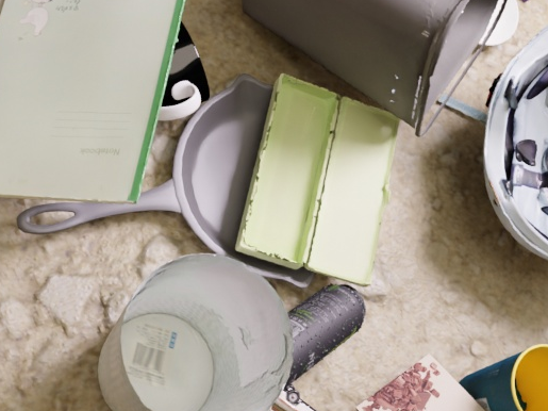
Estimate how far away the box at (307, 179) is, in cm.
93.7
